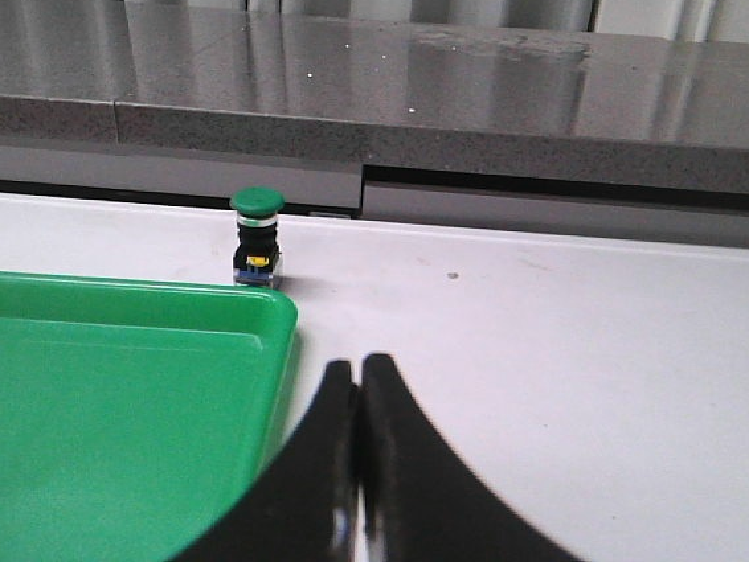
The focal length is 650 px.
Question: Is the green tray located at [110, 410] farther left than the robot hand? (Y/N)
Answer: Y

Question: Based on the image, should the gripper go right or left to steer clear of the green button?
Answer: right

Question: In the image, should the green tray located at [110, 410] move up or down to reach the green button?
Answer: up

